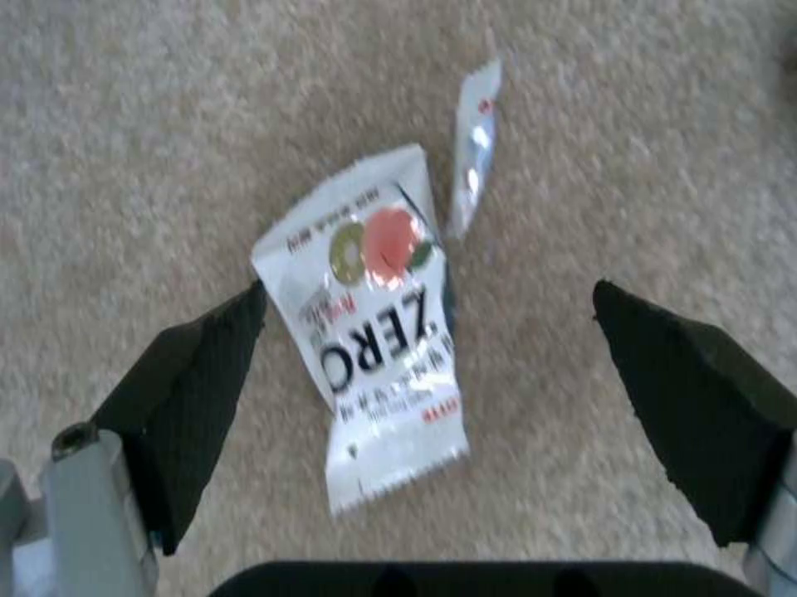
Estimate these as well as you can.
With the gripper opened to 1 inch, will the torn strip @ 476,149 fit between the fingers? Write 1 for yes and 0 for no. 1
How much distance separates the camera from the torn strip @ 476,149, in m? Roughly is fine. 0.14
